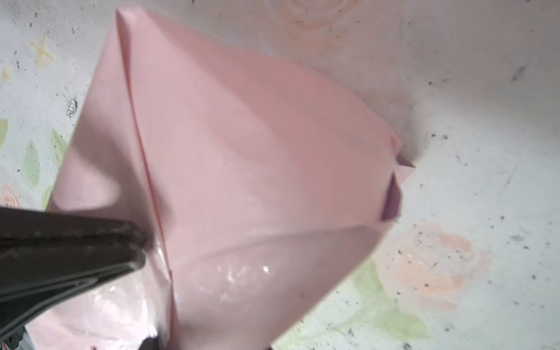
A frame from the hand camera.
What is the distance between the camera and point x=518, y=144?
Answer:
approximately 174 mm
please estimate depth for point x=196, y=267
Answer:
approximately 77 mm
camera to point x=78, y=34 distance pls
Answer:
approximately 233 mm
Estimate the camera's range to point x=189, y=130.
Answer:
approximately 74 mm
